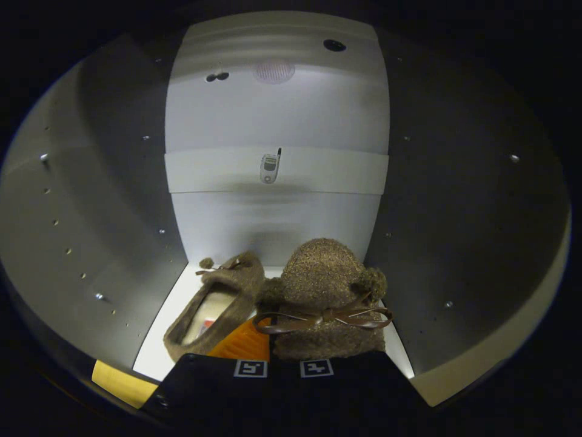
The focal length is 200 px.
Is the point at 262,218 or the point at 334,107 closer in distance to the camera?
the point at 334,107

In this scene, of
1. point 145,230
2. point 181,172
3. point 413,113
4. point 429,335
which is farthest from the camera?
point 181,172

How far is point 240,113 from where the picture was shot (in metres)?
0.237

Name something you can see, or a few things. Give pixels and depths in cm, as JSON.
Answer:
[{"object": "white shoe cabinet", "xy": [136, 200], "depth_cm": 20.3}]

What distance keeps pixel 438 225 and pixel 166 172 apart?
37.9cm

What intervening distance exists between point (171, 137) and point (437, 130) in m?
0.350

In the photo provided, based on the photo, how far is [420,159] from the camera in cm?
18.2

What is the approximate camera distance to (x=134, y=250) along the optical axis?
0.642ft

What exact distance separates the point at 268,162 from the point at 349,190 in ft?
0.418

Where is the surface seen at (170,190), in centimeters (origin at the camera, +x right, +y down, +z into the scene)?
(-20.0, -5.6, 28.4)

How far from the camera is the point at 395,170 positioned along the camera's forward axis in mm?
240

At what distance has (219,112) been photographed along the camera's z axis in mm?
234

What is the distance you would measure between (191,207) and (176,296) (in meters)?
0.171

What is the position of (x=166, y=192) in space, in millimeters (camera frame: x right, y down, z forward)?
(-202, -52, 276)

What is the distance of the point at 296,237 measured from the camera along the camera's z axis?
32.7cm

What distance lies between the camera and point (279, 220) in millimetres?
313

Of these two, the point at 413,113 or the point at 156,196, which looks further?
the point at 156,196

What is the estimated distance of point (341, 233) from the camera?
324mm
